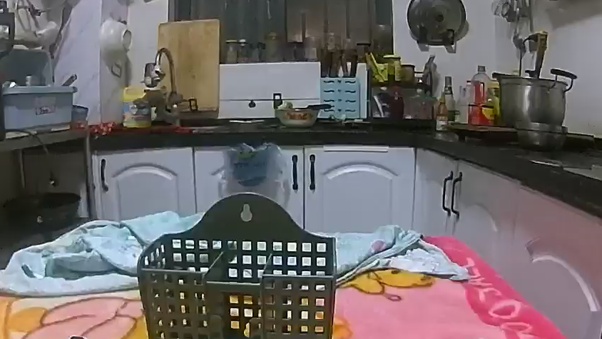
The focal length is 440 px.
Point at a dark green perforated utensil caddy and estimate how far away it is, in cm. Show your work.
Pixel: (237, 293)
Opposite edges: (139, 280), (334, 289)
Size in pixels = sqrt((334 - 139)**2 + (289 - 280)**2) = 195 px
Real size ~ 17.5 cm
Depth = focal length * real size / size in pixels = 440 * 17.5 / 195 = 39.5 cm
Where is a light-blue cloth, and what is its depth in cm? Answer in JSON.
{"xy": [94, 257], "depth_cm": 64.2}
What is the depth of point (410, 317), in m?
0.51
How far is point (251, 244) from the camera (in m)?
0.44
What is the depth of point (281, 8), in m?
2.10
